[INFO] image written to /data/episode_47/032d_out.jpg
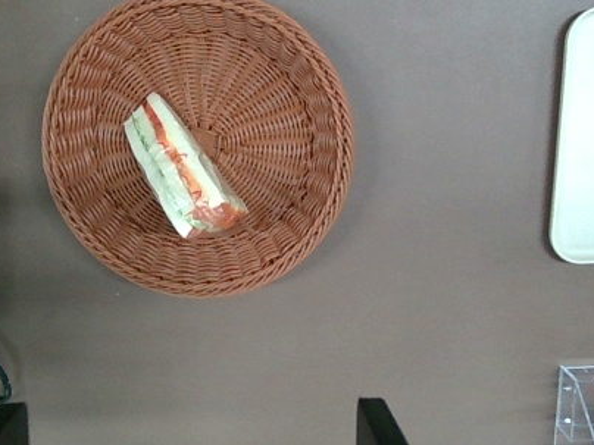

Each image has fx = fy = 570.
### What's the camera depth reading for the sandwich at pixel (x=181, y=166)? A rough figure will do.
499 mm

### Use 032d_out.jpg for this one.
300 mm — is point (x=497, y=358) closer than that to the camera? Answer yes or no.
No

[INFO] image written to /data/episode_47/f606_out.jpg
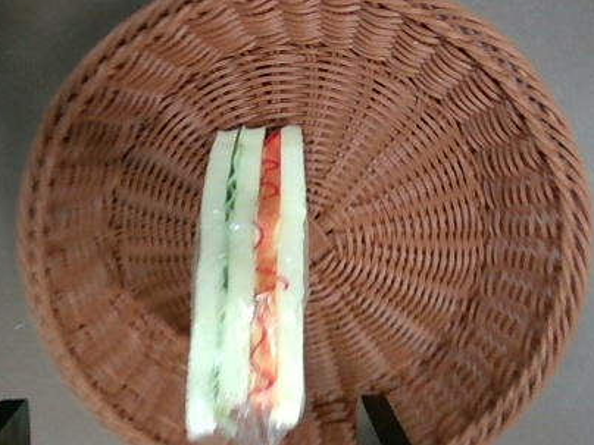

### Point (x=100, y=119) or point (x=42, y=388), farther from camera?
Point (x=42, y=388)

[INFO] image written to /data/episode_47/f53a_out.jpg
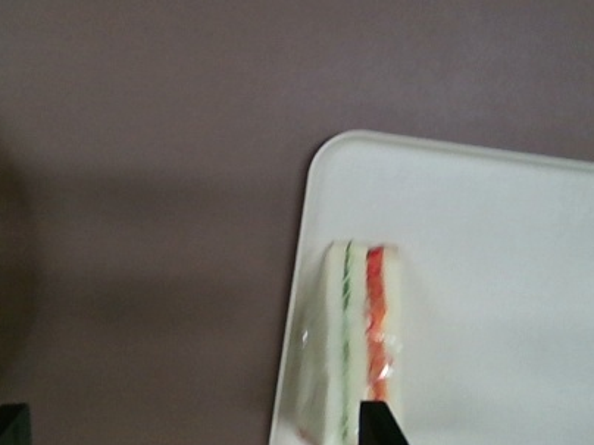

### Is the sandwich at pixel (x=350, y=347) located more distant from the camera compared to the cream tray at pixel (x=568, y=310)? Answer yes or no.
No

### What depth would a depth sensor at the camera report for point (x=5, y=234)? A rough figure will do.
403 mm

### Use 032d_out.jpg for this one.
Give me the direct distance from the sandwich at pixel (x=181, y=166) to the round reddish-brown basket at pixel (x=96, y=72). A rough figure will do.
135 mm

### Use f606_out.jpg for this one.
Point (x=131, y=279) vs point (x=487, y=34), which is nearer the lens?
Point (x=487, y=34)

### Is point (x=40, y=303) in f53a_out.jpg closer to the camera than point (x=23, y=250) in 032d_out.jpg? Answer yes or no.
Yes

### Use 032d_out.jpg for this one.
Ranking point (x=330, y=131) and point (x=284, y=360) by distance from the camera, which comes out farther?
Point (x=284, y=360)

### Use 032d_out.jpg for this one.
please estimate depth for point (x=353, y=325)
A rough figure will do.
633 mm

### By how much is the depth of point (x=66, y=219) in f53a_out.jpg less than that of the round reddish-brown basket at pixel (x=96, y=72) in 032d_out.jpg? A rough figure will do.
128 mm

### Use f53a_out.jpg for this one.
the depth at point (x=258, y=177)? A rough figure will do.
405 mm

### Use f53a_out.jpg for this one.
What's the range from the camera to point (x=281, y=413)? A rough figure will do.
428 mm

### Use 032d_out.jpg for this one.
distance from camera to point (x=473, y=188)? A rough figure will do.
604 mm

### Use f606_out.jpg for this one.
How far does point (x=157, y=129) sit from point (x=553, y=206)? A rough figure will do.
212 mm

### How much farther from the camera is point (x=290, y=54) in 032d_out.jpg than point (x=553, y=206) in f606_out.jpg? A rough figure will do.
236 mm

